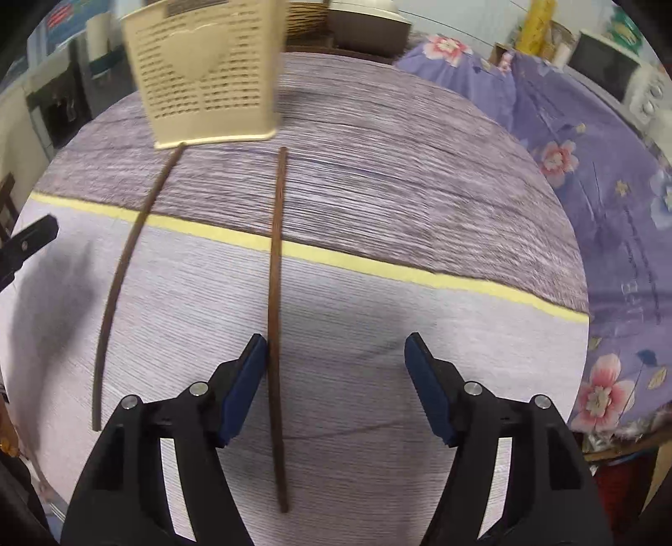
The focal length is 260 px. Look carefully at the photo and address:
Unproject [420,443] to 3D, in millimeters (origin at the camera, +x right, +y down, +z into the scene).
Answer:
(42, 87, 104)

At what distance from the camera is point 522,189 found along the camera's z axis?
0.750 ft

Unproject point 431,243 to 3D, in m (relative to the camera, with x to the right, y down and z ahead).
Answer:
(0.066, -0.019, 0.171)

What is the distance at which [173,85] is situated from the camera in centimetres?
14.3

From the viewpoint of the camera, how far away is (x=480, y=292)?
0.502ft

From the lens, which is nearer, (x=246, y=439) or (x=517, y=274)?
(x=246, y=439)

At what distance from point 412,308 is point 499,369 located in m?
0.071

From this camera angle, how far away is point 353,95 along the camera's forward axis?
0.292 metres

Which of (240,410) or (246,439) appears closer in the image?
(240,410)

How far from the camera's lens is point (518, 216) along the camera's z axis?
20.0 centimetres

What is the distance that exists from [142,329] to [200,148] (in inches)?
6.82

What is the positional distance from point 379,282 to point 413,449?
0.315ft

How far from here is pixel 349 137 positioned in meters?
0.228

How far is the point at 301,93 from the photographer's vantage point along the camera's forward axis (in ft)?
0.922

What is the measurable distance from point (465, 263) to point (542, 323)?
0.272 feet

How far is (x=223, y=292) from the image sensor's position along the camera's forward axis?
0.135 meters

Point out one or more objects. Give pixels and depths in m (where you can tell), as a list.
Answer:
- floral blue cloth (588, 177)
- beige perforated utensil holder (201, 72): 0.141 m

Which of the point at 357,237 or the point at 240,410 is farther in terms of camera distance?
the point at 357,237
